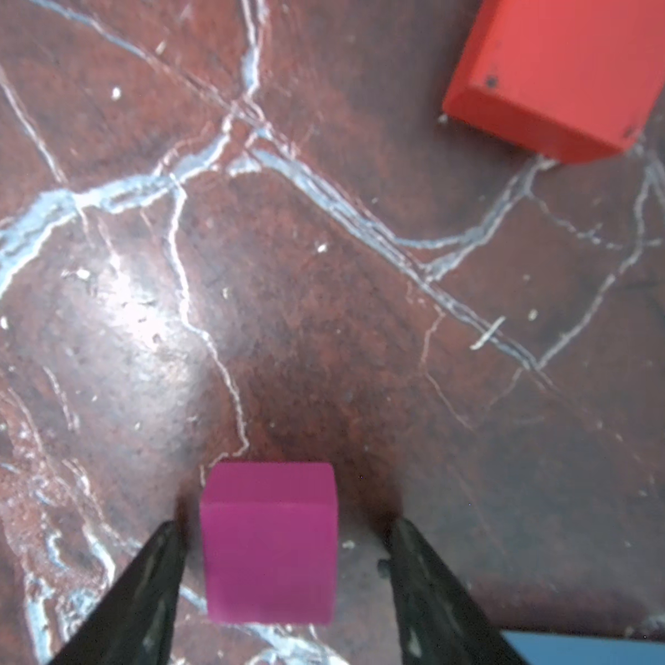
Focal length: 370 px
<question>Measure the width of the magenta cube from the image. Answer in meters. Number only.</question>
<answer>0.029</answer>
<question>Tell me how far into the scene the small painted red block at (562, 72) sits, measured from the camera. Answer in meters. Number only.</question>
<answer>0.060</answer>
